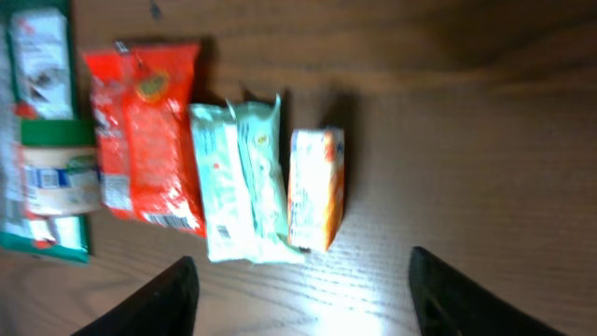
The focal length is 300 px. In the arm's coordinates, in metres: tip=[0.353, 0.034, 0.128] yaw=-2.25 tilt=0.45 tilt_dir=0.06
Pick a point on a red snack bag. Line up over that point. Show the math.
Red snack bag: at (147, 155)
Going straight down, the gripper lands at: (354, 196)
Offset right in the image ≈ -0.163 m
Offset up in the image ≈ 0.028 m
Image right, in the arm's axes = (cos(yaw), sin(yaw)) = (cos(-2.25), sin(-2.25)) = (-0.628, -0.778)
Image up, in the arm's axes = (-sin(yaw), cos(yaw)) = (0.778, -0.628)
Move = offset right * image right + offset up * image up = -0.163 * (-0.628, -0.778) + 0.028 * (0.778, -0.628) = (0.124, 0.109) m
Goal = tip + move = (0.353, 0.034) + (0.124, 0.109) = (0.477, 0.143) m
Distance to move = sqrt(0.124^2 + 0.109^2) = 0.165 m
Lined up before the move (within 0.02 m)? 0.165 >= 0.02, so no
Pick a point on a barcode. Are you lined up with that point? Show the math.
Barcode: at (171, 220)
Going straight down, the gripper lands at: (354, 196)
Offset right in the image ≈ -0.149 m
Offset up in the image ≈ -0.028 m
Image right, in the arm's axes = (cos(yaw), sin(yaw)) = (cos(-2.25), sin(-2.25)) = (-0.628, -0.778)
Image up, in the arm's axes = (-sin(yaw), cos(yaw)) = (0.778, -0.628)
Move = offset right * image right + offset up * image up = -0.149 * (-0.628, -0.778) + (-0.028) * (0.778, -0.628) = (0.072, 0.134) m
Goal = tip + move = (0.353, 0.034) + (0.072, 0.134) = (0.425, 0.168) m
Distance to move = sqrt(0.072^2 + 0.134^2) = 0.152 m
Lined up (within 0.02 m)? 0.152 >= 0.02, so no
